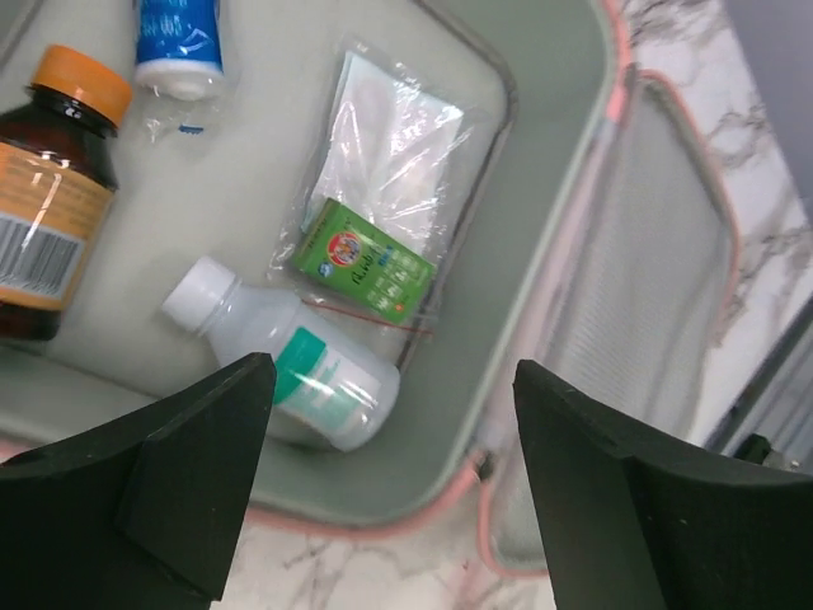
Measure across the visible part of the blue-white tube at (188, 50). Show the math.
Actual size ≈ 3.0 cm
Edges: (136, 50), (220, 50)
Apparent size = 220 - 136 = 84 px
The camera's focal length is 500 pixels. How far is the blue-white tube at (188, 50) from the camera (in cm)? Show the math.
Depth = focal length · actual size / apparent size = 500 · 3.0 / 84 = 17.9 cm
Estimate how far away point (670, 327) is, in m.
0.314
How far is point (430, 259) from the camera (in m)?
0.267
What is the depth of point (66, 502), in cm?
6.2
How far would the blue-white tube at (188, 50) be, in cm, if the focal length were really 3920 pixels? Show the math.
Depth = focal length · actual size / apparent size = 3920 · 3.0 / 84 = 140.0 cm
